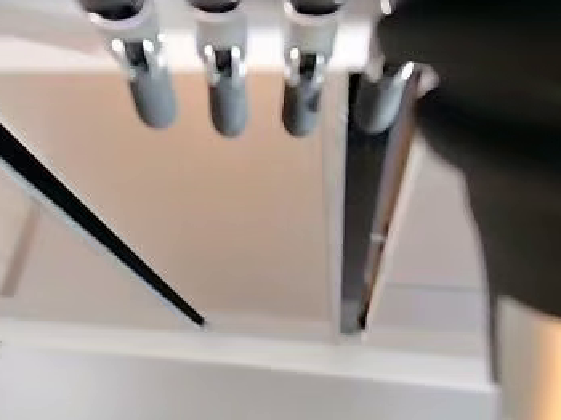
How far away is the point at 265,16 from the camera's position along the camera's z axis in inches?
6.38

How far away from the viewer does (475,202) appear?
7.1cm

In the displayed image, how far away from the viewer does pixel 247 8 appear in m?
0.155

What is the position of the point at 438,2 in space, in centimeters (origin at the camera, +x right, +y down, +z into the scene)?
(1.8, -2.4, 6.2)

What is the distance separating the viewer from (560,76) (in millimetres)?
53

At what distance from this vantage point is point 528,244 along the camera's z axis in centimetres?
6.6

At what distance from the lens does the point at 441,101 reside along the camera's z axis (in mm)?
69

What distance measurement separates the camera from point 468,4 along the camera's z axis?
0.058 metres

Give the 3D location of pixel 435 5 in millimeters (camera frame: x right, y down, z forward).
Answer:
(18, -24, 62)

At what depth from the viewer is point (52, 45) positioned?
184 millimetres

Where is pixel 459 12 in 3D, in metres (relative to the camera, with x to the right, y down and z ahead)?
(0.020, -0.022, 0.059)

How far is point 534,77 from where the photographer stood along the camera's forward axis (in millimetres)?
55
